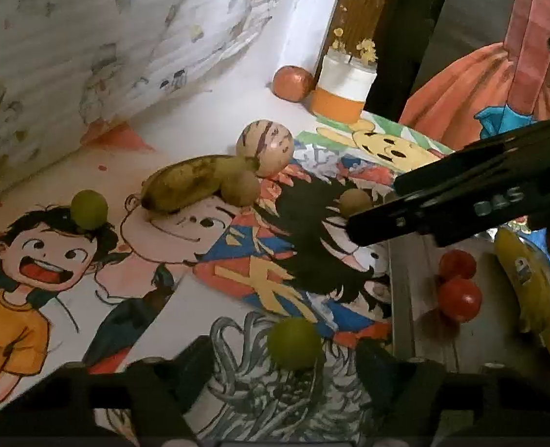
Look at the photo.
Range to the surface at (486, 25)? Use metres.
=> 0.607 m
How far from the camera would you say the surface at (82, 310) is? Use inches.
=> 6.4 in
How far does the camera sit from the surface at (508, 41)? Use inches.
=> 23.6 in
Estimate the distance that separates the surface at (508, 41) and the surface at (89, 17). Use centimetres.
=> 80.4 cm
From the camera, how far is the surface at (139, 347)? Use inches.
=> 5.9 in
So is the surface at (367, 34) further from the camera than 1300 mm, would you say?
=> No
